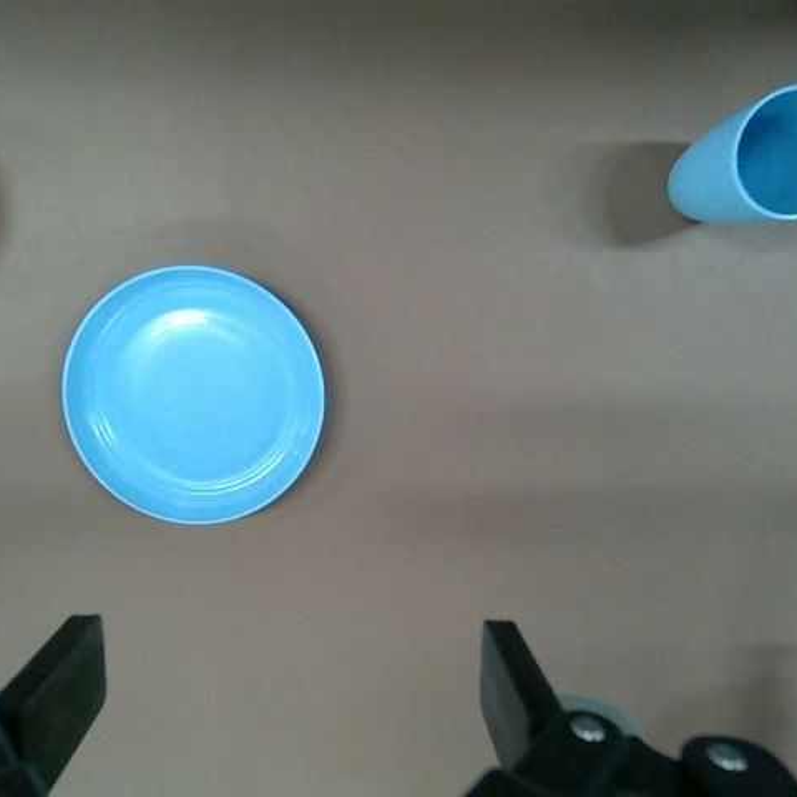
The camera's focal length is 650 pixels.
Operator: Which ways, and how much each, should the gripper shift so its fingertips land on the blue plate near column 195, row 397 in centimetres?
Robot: 10.1 centimeters left, 2.3 centimeters up, 34.7 centimeters forward
